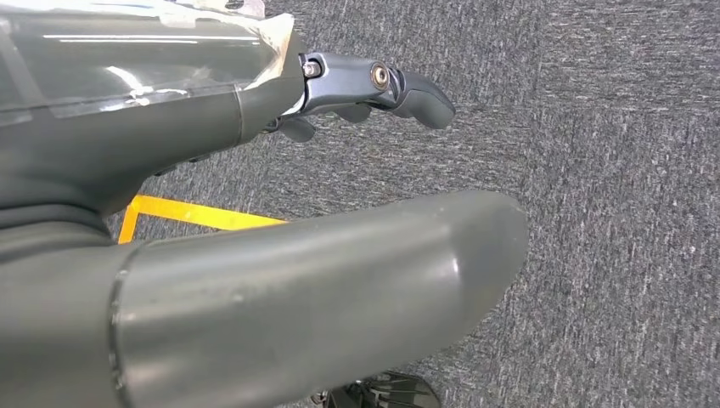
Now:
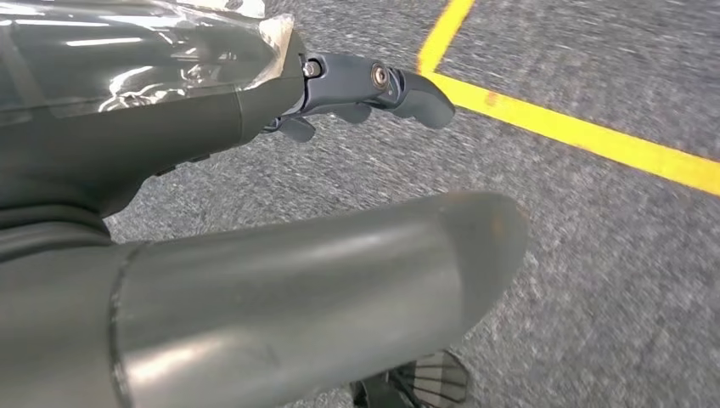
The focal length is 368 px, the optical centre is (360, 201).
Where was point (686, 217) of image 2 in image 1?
[646, 220]
